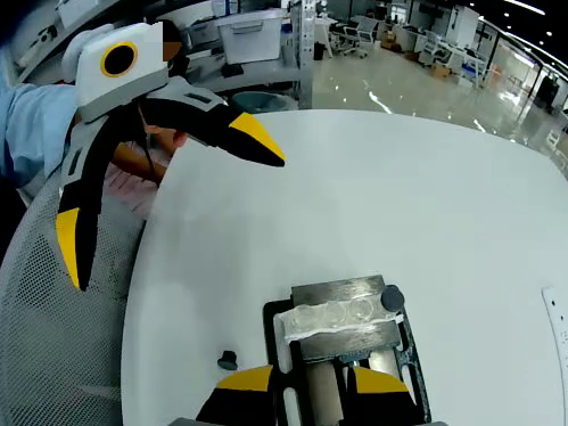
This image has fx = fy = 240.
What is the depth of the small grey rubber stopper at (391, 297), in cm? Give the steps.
Actual size ≈ 2.1 cm
Edge pixels: (385, 286), (398, 311)
Size in the image = sqrt((398 - 385)^2 + (311 - 286)^2) = 28 px
Distance from the camera = focal length * actual size / size in the image = 240 * 2.1 / 28 = 18.0 cm
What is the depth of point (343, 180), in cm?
32.4
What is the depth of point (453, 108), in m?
2.339
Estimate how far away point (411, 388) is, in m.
0.182
